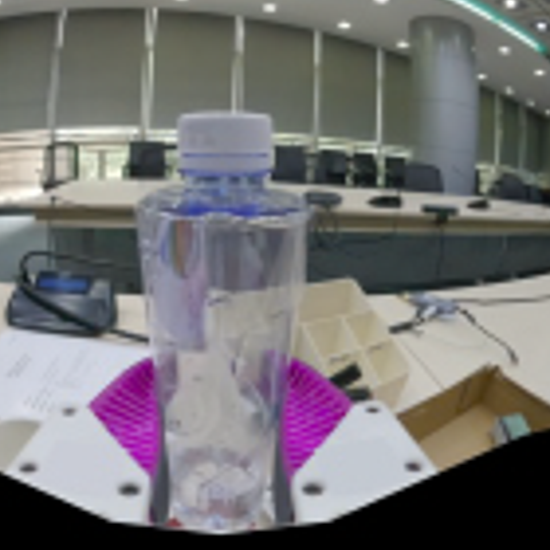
The conference microphone at (60, 296) lies at a distance from the cardboard box at (481, 414) of about sixty-eight centimetres.
Depth-wise, of the conference microphone at (60, 296) and the cardboard box at (481, 414), the nearer is the cardboard box.
Comparing the surface at (304, 335) with the surface at (92, 1), the object at greater depth is the surface at (92, 1).
